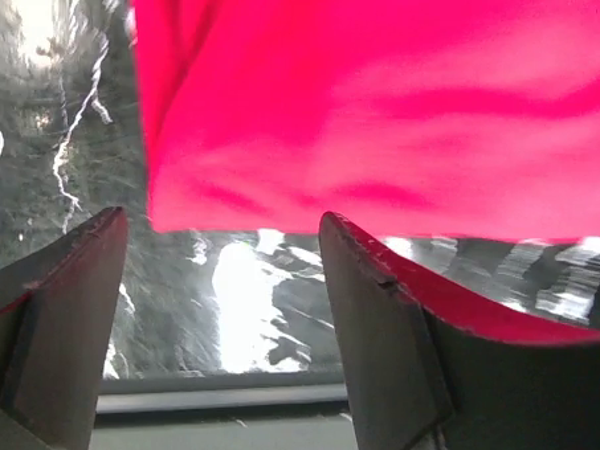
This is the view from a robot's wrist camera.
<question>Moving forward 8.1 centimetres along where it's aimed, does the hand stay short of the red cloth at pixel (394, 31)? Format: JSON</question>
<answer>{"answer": false}</answer>
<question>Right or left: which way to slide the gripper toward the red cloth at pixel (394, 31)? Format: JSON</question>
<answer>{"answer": "right"}</answer>
